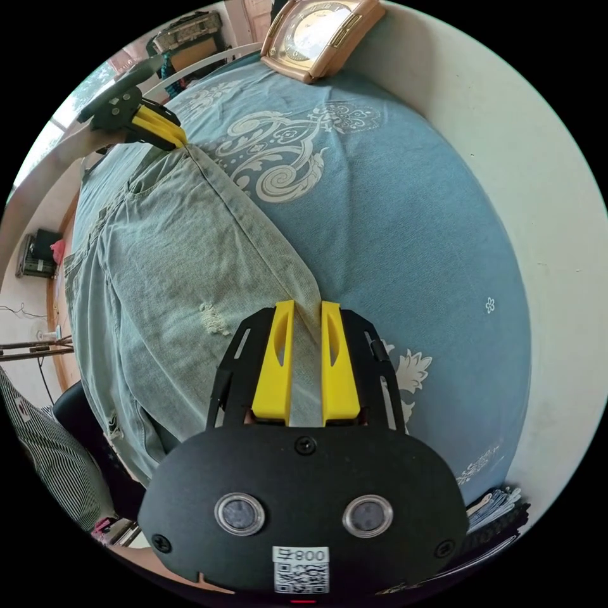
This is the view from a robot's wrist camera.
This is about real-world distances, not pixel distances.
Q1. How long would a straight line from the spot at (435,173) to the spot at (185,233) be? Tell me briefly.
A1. They're about 47.1 centimetres apart.

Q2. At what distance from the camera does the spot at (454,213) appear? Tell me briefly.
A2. It's about 22.8 centimetres away.

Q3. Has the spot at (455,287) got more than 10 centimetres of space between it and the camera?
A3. yes

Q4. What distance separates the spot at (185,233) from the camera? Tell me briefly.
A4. Close to 24.3 centimetres.

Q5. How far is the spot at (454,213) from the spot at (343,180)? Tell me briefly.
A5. Straight line: 21.1 centimetres.

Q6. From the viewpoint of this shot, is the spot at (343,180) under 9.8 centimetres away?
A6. no

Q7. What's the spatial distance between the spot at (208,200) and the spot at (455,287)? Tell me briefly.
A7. It's about 43.7 centimetres.

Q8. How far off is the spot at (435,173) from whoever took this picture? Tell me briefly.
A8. About 22.9 centimetres from the camera.

